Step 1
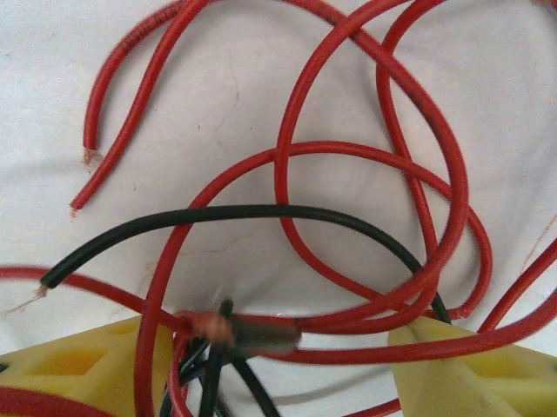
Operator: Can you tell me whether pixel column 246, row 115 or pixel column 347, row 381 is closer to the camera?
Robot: Pixel column 246, row 115.
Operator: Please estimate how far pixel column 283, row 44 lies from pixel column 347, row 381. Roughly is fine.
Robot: 4 in.
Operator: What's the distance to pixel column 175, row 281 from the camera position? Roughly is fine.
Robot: 4 in.
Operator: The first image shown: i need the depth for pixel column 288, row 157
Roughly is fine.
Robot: 3 in.
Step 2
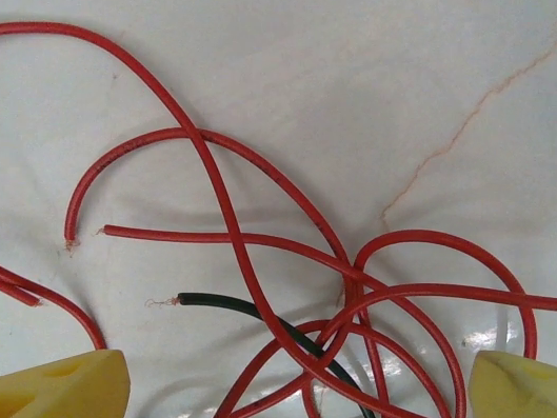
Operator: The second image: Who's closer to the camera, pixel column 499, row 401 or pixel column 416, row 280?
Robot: Pixel column 499, row 401.
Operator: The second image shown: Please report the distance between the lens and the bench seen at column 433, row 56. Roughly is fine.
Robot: 4 in.
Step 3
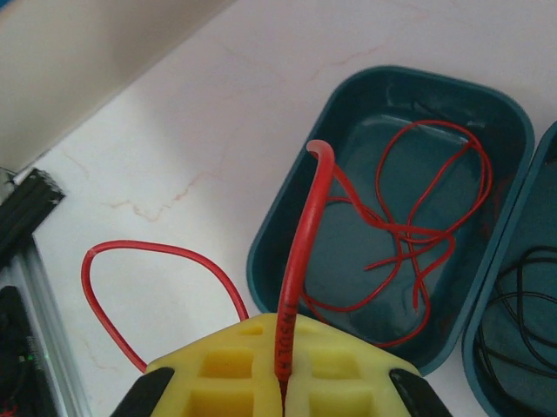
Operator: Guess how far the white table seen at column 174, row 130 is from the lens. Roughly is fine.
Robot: 17 in.
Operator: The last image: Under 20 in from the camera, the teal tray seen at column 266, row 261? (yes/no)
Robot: Yes.
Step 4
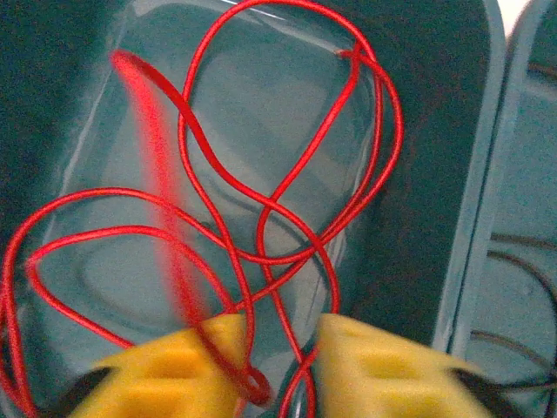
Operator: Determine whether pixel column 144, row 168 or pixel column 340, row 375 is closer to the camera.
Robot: Pixel column 340, row 375.
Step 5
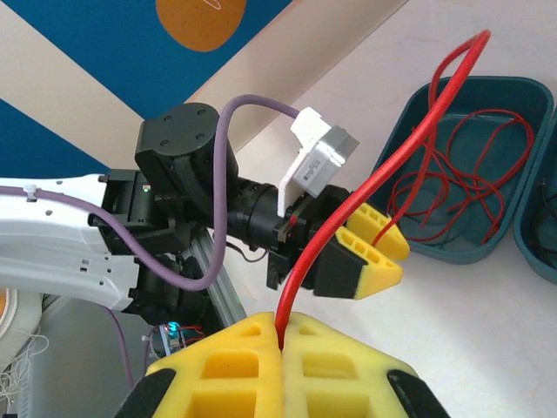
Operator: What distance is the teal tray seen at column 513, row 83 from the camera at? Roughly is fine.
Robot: 16 in.
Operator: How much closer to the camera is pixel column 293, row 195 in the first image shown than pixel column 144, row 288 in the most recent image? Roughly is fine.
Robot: 14 in.
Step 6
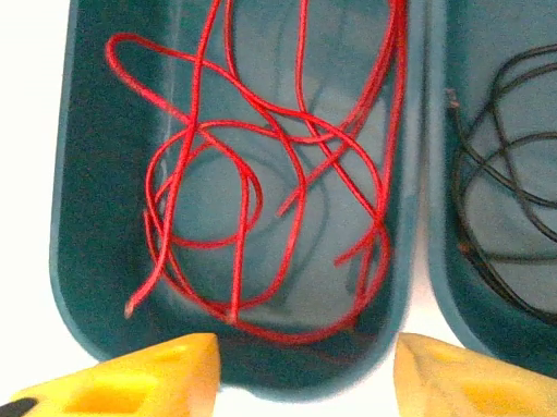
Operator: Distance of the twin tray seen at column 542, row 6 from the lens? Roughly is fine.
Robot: 8 in.
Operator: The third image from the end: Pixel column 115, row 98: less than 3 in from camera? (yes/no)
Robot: No.
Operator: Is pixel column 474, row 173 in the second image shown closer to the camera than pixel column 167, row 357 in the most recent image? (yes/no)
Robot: No.
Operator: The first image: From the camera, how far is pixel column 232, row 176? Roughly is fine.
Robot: 3 in.
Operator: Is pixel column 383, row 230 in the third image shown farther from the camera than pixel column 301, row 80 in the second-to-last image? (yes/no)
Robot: No.
